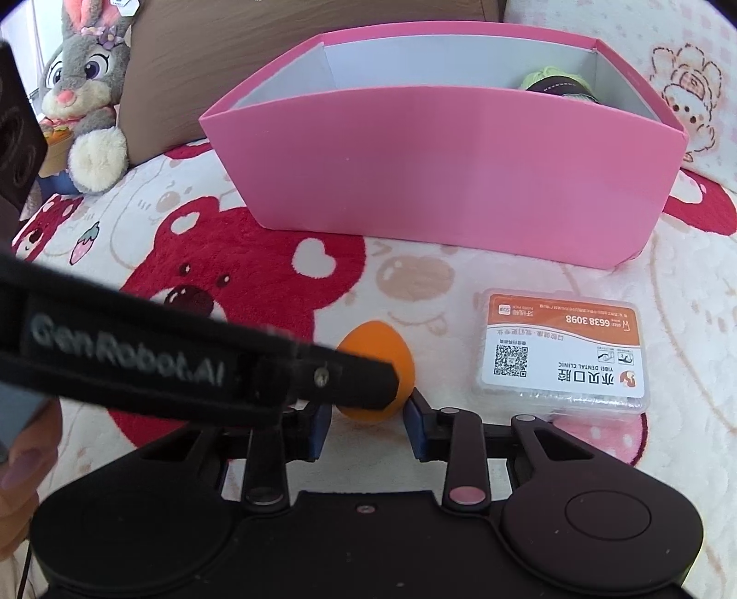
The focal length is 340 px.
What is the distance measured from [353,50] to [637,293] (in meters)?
0.34

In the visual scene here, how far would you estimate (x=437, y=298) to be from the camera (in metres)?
0.20

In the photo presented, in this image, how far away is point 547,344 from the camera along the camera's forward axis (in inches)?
5.41

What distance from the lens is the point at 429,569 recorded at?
0.04 meters

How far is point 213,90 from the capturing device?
0.35 meters

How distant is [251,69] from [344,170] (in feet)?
0.93

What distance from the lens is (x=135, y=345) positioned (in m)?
0.04

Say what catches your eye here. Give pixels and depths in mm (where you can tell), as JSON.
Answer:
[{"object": "brown cushion", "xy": [193, 60], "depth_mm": 325}, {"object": "clear plastic case", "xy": [561, 355]}, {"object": "orange sponge", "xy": [376, 339], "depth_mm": 145}, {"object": "grey plush rabbit", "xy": [87, 92]}, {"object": "pink box", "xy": [441, 166], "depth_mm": 166}]

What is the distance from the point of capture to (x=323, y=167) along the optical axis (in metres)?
0.19

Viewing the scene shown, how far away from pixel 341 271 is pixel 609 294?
0.17 m

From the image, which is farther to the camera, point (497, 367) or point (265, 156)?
point (265, 156)

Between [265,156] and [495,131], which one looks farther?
[265,156]

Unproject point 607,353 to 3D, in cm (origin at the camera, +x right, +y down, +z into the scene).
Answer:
(10.9, 1.6, 12.6)

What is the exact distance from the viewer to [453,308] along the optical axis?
19.4 cm

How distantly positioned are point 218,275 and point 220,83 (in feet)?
0.99

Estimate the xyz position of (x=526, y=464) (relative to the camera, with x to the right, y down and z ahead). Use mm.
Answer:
(37, 34, 68)

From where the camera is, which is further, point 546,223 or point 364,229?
point 364,229

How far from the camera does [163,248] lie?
28.8 cm
